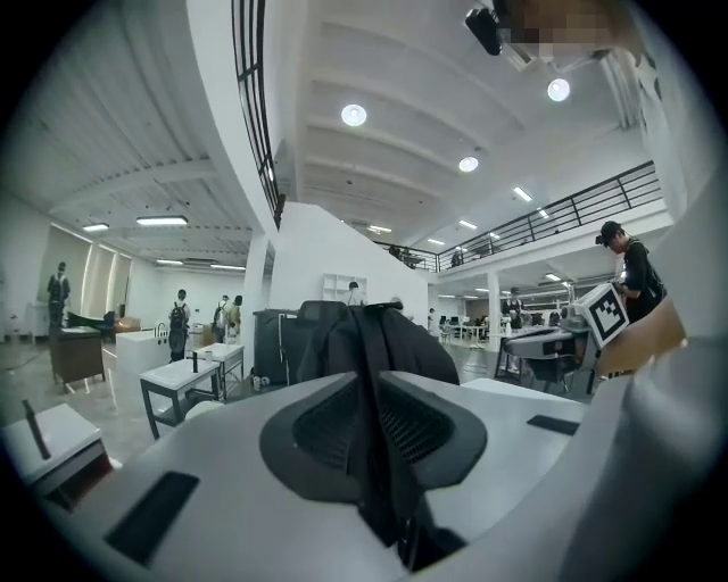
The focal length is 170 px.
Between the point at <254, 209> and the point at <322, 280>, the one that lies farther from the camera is the point at <322, 280>.
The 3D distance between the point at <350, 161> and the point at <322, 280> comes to 13.9 ft.
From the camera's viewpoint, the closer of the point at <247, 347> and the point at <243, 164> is the point at <243, 164>.
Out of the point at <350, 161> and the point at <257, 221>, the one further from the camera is the point at <350, 161>.
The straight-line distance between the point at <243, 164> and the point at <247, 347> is 7.9 ft.
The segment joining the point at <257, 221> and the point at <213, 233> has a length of 5.4 ft.
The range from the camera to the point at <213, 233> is 9.1 ft.
